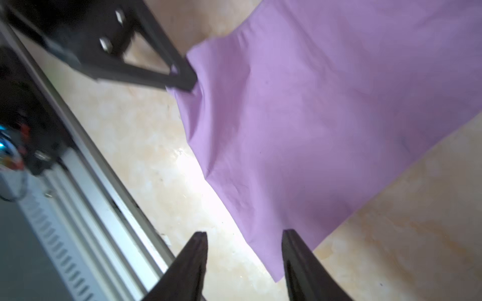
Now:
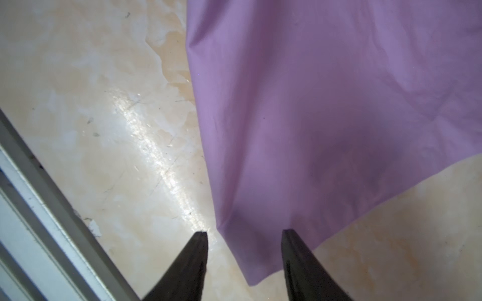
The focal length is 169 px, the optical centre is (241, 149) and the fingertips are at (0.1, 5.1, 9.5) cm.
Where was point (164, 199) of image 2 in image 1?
[204, 214]
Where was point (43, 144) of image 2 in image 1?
[137, 191]
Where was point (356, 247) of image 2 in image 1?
[375, 236]
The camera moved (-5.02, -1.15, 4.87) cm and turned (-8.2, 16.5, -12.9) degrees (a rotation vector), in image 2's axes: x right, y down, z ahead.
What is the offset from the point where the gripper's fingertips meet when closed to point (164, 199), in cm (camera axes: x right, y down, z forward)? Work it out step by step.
Same point in image 1: (204, 214)
Lens distortion: small
With the camera's turn undone = (204, 214) rotated by (8.2, -16.5, 12.9) degrees = (138, 177)
Disparity in x = 138 - 164 = -26 px
Pixels from centre = 138 - 241 = -103 px
Depth = (focal length * move right - pixels from centre * move ahead) / disparity = (169 * (-5.02) - (-103) * 4.87) / (-26) = (-848.38 - (-501.61)) / (-26) = -346.77 / (-26) = 13.3 cm
Right of the camera ~ -6.0 cm
Down from the camera ~ 3.7 cm
Offset = (right, down, depth) - fingertips = (-6.0, 3.7, 13.3) - (0.1, 5.1, 9.5) = (-6.1, -1.4, 3.8) cm
Between the fingers? no
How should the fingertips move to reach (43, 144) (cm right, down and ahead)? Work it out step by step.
Same point in image 1: (137, 191)
Lens distortion: small
With the camera's turn undone = (137, 191) rotated by (8.2, -16.5, 12.9) degrees = (49, 137)
Disparity in y = 137 - 144 = -7 px, too small to triangulate
Estimated depth ~ 13.0 cm
Right of the camera = (x - centre x) * depth / focal length = (43 - 241) * 13.0 / 169 = -15.2 cm
Down from the camera = (y - centre y) * depth / focal length = (144 - 149) * 13.0 / 169 = -0.4 cm
Offset = (right, down, depth) - fingertips = (-15.2, -0.4, 13.0) - (0.1, 5.1, 9.5) = (-15.3, -5.5, 3.5) cm
Between the fingers? no
